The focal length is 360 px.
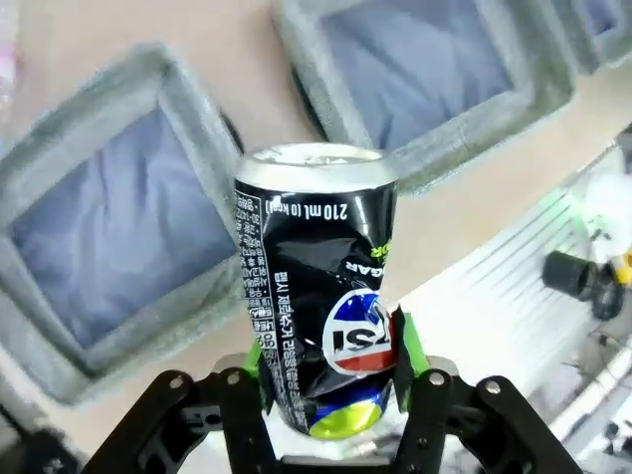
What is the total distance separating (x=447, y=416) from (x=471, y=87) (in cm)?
37.9

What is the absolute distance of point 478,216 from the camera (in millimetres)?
403

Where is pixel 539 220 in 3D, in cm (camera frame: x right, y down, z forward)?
(43.3, -3.3, 60.8)

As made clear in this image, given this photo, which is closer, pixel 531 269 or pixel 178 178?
pixel 178 178

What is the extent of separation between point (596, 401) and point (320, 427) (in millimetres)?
928

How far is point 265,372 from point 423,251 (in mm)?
311

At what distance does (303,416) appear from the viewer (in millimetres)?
127

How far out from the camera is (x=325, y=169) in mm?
96

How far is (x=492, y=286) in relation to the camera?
606 millimetres

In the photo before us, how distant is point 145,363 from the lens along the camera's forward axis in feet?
0.933

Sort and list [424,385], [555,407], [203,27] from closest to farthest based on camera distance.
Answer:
[424,385] < [203,27] < [555,407]

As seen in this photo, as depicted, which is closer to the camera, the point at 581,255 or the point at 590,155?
the point at 590,155

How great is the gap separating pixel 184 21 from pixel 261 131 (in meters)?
0.139

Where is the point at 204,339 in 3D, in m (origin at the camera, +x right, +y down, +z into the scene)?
(-0.118, 0.107, 0.359)

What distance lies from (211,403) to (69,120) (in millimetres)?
281

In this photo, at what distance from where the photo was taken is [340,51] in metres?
0.325

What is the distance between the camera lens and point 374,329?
115 millimetres

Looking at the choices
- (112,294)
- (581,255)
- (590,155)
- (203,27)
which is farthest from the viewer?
(581,255)

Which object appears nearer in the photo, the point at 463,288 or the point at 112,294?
the point at 112,294

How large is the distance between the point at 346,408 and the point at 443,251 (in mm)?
311

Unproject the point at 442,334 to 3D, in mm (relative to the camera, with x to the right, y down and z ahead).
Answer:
(223, 171, 597)

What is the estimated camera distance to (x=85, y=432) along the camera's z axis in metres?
0.348

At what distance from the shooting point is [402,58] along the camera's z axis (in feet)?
1.115
